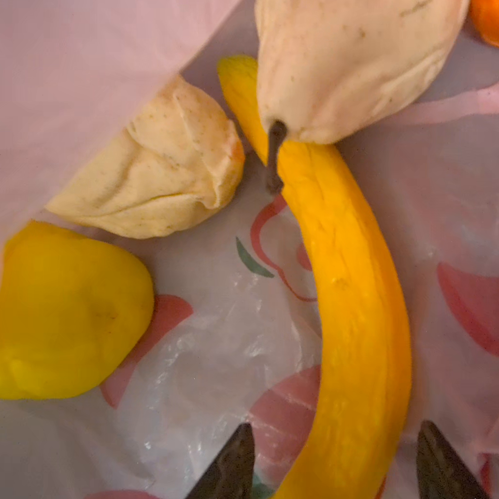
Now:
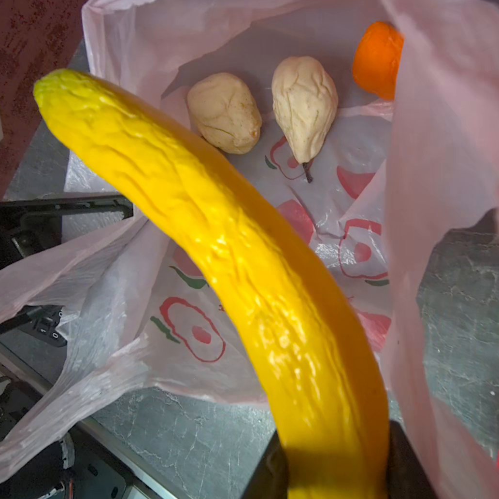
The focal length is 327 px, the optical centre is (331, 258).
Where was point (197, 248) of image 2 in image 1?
moved
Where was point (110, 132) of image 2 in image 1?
moved
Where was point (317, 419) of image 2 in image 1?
moved
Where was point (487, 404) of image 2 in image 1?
out of view
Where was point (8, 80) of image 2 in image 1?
out of view
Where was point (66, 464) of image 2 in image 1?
out of view
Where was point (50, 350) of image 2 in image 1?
out of view
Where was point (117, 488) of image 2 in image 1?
out of view
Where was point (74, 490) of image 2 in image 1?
out of view
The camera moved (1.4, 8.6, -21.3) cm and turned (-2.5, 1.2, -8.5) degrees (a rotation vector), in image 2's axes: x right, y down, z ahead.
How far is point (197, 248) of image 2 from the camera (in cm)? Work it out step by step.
Match in image 1: it moved, so can't triangulate
Depth: about 7.9 cm
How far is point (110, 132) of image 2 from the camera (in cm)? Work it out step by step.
Match in image 1: it moved, so can't triangulate
Depth: about 8.5 cm
